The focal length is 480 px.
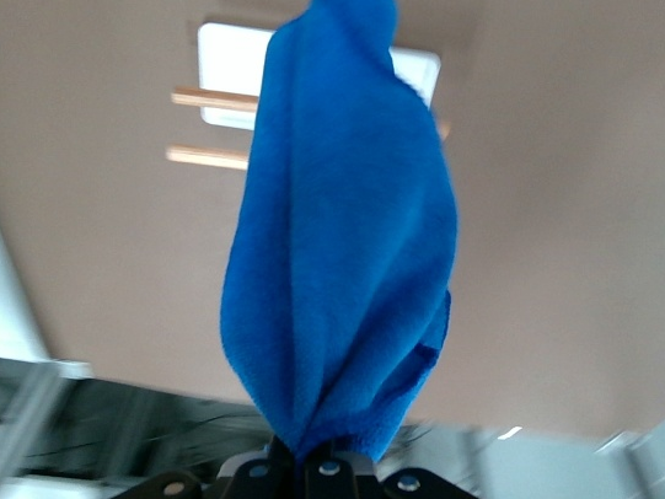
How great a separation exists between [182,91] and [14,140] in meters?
0.301

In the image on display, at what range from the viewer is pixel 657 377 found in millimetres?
825

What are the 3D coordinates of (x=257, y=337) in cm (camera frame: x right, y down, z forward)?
(-2.2, 2.6, 14.0)

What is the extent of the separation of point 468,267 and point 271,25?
0.406 meters

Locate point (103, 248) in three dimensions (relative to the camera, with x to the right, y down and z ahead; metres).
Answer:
(-0.325, -0.001, 0.677)

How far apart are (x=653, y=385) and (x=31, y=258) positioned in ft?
3.448

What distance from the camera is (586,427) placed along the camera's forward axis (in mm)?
944

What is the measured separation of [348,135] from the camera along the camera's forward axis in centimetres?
16.3

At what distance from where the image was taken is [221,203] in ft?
2.018

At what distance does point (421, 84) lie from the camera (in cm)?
48.8

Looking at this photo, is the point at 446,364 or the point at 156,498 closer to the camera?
the point at 156,498

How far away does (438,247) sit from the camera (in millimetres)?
156

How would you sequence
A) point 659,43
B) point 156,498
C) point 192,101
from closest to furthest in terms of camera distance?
1. point 156,498
2. point 192,101
3. point 659,43

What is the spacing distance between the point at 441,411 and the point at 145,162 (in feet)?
2.296

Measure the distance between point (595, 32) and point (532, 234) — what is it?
0.836 ft

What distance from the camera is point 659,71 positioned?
1.565ft

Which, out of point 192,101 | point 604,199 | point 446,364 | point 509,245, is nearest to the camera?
point 192,101

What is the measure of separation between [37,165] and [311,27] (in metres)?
0.530

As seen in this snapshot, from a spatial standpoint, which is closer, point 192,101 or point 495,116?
point 192,101

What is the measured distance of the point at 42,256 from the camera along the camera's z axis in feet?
2.267

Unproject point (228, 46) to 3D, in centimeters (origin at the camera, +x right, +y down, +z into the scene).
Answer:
(-10.4, -20.2, 47.3)

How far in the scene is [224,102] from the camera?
405 millimetres

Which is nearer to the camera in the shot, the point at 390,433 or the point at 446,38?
the point at 390,433
